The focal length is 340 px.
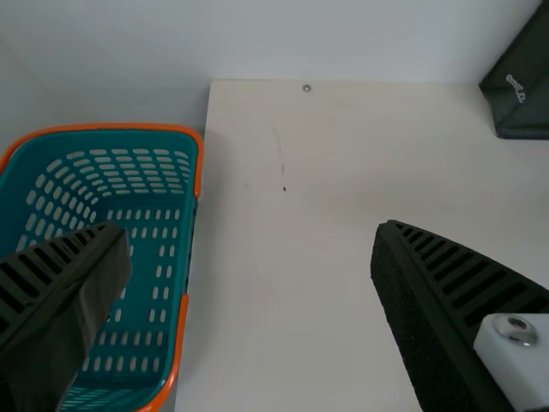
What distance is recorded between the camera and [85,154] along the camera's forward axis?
0.53 metres

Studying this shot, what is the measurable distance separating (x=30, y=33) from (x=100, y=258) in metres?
0.60

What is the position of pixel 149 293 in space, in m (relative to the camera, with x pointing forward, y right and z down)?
(0.561, -0.210, 0.156)

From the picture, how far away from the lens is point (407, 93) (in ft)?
1.93

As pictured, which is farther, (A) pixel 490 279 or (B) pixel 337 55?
(B) pixel 337 55

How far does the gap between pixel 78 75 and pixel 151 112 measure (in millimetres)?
136

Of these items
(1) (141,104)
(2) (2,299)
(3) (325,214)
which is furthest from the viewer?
(1) (141,104)

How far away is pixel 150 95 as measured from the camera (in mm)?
621

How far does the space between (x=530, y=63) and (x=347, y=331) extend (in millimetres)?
472

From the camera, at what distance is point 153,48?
537mm

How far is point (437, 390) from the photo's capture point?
7.1cm

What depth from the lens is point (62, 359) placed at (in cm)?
7.6

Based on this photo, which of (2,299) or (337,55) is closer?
(2,299)

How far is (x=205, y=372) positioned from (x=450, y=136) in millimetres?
507

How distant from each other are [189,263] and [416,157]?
0.38 m

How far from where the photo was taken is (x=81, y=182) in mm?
563

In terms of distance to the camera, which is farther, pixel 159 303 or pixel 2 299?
pixel 159 303

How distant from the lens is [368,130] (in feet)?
1.80

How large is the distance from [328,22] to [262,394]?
1.688 feet

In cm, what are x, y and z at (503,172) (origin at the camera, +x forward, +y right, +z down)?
(51.8, 35.7, -4.5)

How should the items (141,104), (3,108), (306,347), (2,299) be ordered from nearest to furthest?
(2,299), (306,347), (3,108), (141,104)

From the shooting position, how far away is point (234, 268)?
1.457 feet

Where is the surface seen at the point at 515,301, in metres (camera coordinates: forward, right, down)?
(0.073, 0.053, 0.022)
